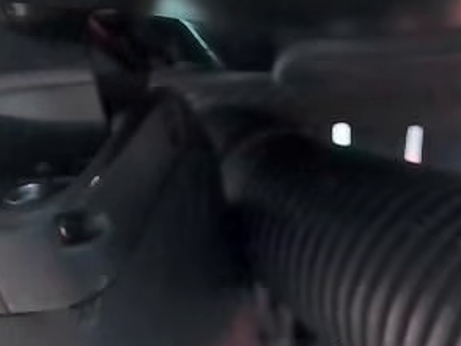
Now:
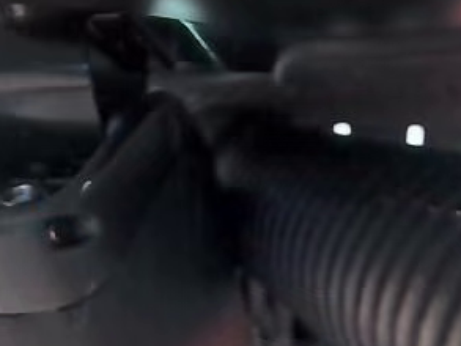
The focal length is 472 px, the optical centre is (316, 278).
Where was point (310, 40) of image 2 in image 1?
on the gripper
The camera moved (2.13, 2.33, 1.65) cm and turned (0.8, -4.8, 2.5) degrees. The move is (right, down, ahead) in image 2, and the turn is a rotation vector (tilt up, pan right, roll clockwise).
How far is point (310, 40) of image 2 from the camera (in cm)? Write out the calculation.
In image 1: it moves with the camera, so can't triangulate
Depth by eye ≈ 5.4 cm
